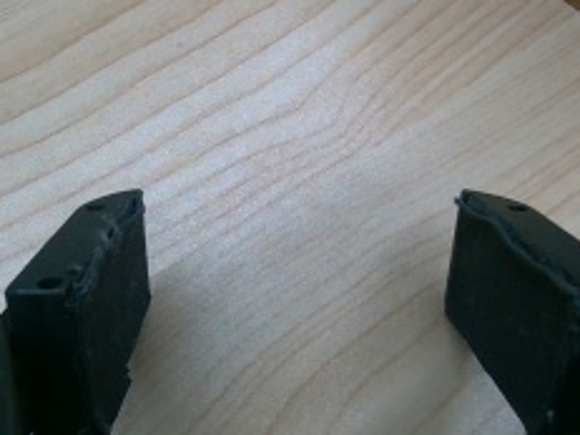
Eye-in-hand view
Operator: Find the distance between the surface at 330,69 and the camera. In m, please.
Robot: Close to 0.133 m.
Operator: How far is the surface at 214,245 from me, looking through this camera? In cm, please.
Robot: The surface at 214,245 sits about 10.9 cm away.
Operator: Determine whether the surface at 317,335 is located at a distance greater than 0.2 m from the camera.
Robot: no
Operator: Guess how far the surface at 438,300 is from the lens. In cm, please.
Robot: I'd say 10.7 cm.
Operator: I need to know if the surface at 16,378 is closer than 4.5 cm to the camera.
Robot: no
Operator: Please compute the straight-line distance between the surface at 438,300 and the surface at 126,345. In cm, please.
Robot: Roughly 5.9 cm.
